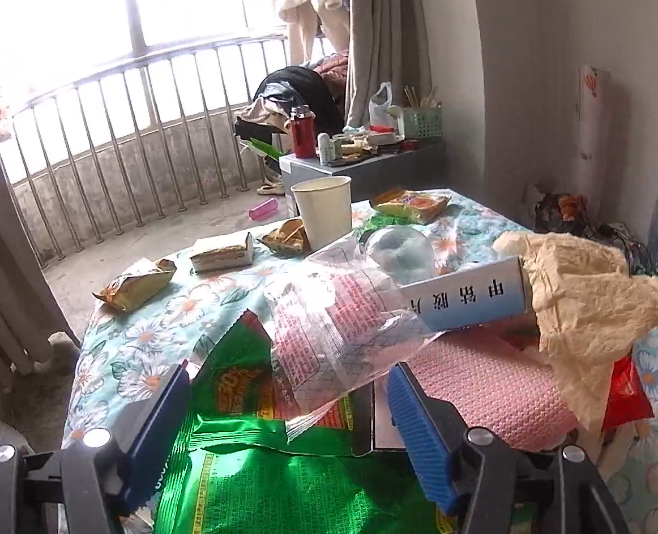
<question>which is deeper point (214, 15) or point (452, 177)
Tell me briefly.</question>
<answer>My answer is point (214, 15).</answer>
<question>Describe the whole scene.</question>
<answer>In the foreground, dark gripper jaws with blue pads are over a messy surface holding shiny green packaging, clear printed plastic, a pink textured item, crumpled tan material and a pale cup. Behind it, a grey cabinet holds a red bottle, a green basket and other small items, with a pile of clothing nearby. Bright light comes in through windows behind a metal railing on the left.</answer>
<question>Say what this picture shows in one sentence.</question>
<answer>A two-jawed gripper reaches over a cloth-covered surface cluttered with wrappers, a paper cup, a box and other packaging, in a room with a railing along a bright window.</answer>
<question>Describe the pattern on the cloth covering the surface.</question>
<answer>It has a floral pattern of pale flowers and leaves on a light blue background.</answer>
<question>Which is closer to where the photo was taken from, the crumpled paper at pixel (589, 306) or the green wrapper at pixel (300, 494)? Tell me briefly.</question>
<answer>The crumpled paper, it seems.</answer>
